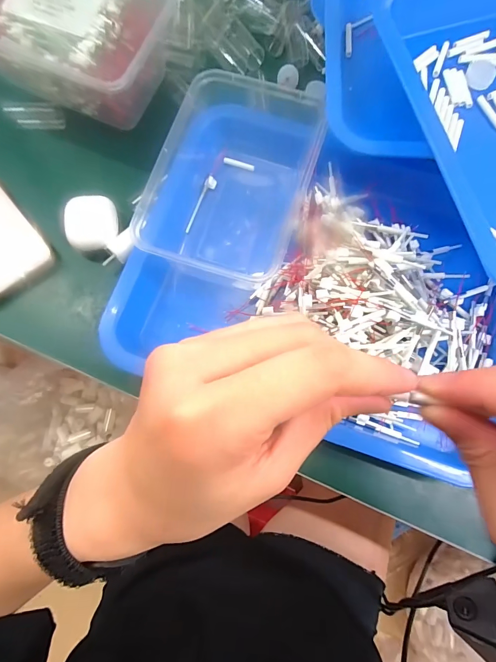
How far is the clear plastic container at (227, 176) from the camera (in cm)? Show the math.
Edge pixels: (267, 81), (202, 269)
True span ≈ 19.1 cm
Span in the image = √((267 − 202)² + (269 − 81)²) = 199 px
Focal length ≈ 360 px
Distance from the camera = focal length × true span / span in the image = 360 × 19.1 / 199 = 34.6 cm
